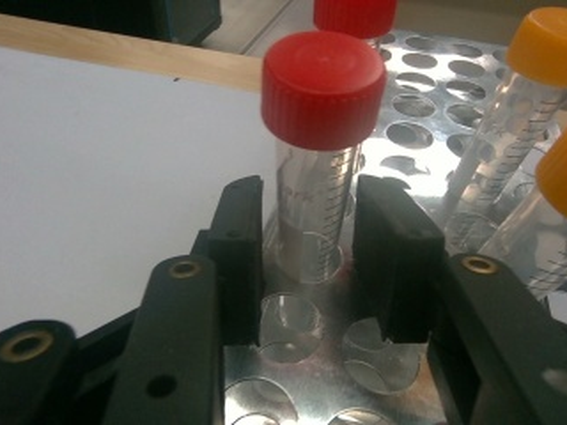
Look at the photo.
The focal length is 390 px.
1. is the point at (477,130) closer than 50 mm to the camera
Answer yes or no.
No
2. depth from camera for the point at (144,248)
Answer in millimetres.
About 200 mm from the camera.
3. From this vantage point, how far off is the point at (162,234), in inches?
Looks like 8.2 in.
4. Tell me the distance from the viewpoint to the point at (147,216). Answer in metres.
It's roughly 0.215 m from the lens.
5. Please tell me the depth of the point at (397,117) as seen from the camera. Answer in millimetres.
The depth is 164 mm.
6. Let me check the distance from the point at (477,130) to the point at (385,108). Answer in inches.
I get 2.2 in.
